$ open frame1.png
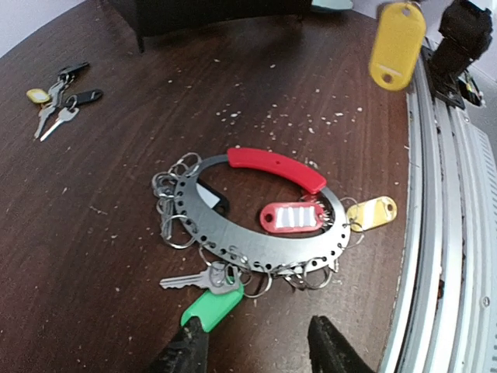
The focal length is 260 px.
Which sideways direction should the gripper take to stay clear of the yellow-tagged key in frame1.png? right
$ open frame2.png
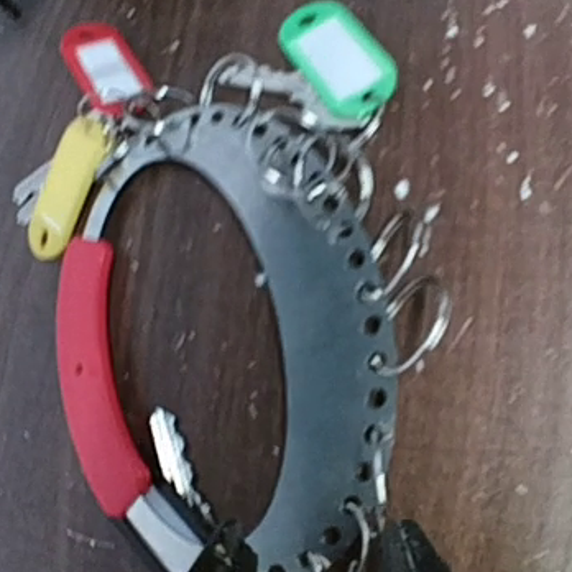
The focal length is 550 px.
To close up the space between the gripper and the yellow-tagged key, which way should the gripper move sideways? left
